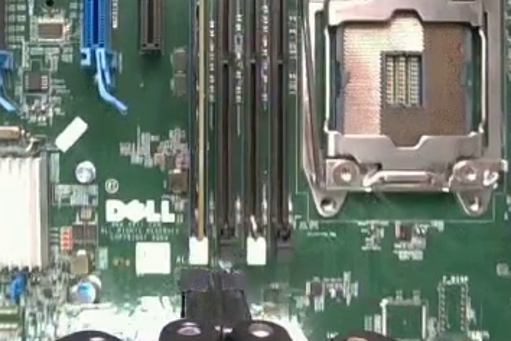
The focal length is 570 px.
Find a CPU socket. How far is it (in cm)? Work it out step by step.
Position in the image: (403, 70)
Opposite edges: (300, 79), (501, 81)
Size in pixels = √((501 − 300)² + (81 − 79)²) = 201 px
Real size ≈ 7.6 cm
Depth = focal length × real size ÷ size in pixels = 570 × 7.6 ÷ 201 = 21.6 cm
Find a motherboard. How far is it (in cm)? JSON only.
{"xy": [223, 41], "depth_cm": 21.6}
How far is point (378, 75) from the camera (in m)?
0.215
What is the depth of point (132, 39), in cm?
21.9
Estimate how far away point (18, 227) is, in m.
0.212
